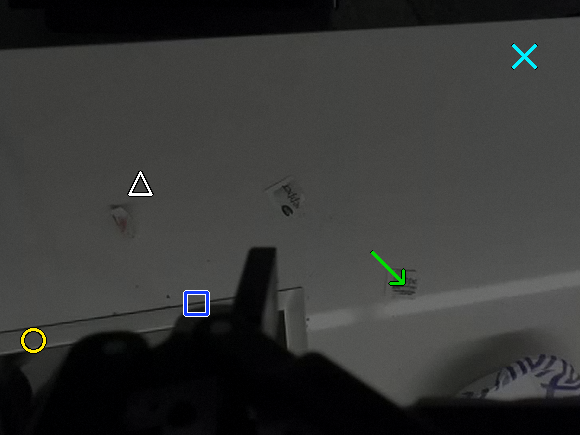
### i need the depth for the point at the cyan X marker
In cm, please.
48.7

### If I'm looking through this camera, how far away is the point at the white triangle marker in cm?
45.4

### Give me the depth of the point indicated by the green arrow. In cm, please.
51.5

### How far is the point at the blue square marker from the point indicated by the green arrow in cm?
17.8

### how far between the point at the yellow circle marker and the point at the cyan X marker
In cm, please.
45.8

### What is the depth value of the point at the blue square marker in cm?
48.3

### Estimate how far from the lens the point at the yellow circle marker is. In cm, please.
46.4

